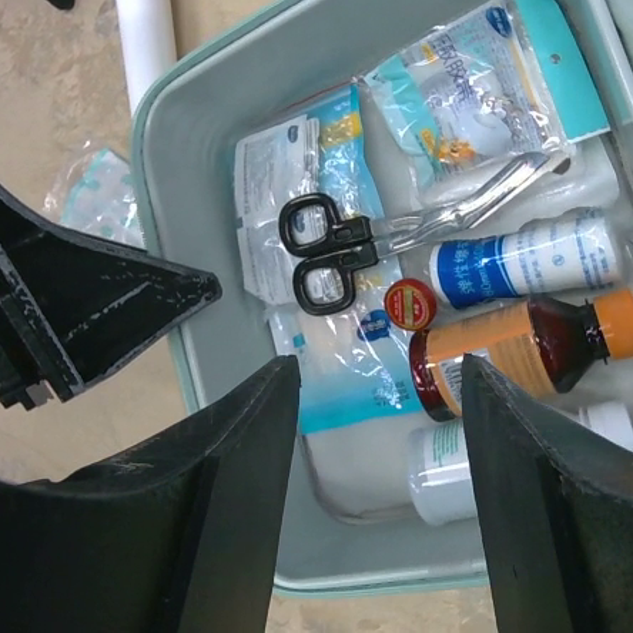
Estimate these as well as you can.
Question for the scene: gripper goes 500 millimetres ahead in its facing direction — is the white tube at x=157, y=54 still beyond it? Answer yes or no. No
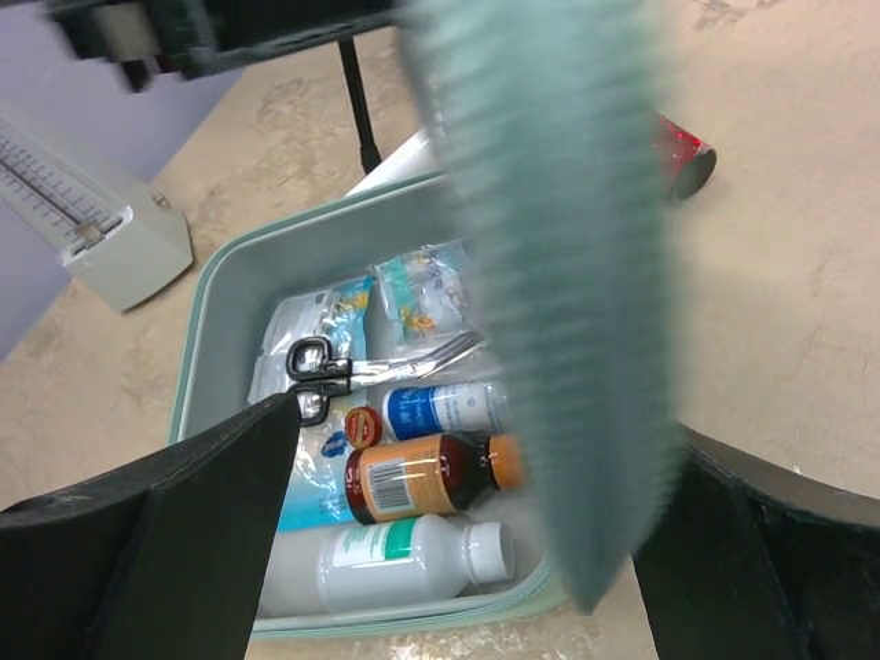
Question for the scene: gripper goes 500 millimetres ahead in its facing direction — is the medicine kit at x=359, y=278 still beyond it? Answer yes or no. No
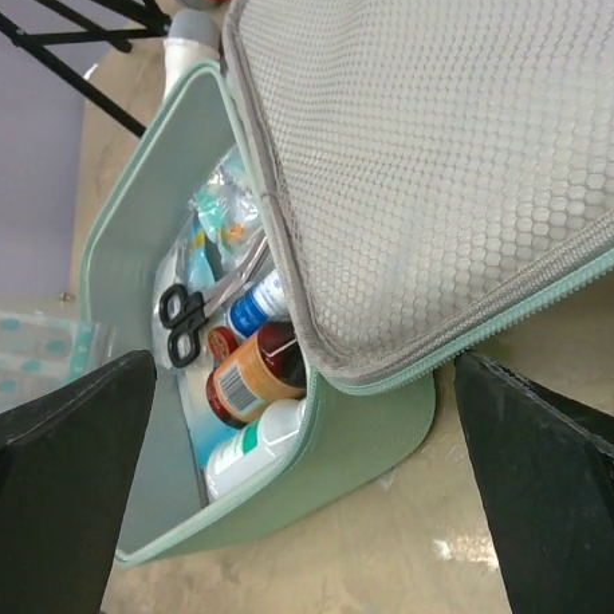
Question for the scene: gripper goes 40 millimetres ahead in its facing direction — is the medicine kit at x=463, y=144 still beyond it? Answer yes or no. Yes
